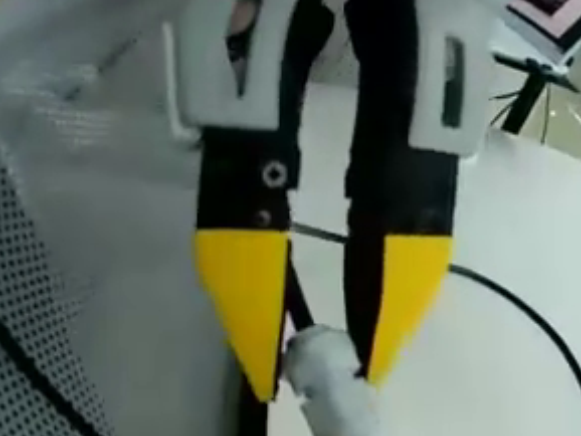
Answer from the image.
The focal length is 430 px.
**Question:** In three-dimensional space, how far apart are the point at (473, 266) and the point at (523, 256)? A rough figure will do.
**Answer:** I'd say 72 millimeters.

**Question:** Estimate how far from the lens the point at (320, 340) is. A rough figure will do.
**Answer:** Roughly 102 millimeters.

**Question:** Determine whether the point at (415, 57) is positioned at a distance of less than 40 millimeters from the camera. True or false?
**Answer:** false

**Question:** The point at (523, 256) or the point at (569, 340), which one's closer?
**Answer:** It looks like the point at (569, 340) is nearer.

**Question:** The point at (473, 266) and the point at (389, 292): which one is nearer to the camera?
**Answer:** Pretty sure it's the point at (389, 292).

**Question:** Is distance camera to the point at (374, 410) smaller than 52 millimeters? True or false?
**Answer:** false

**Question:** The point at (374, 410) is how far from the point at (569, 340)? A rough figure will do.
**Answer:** roughly 315 millimeters

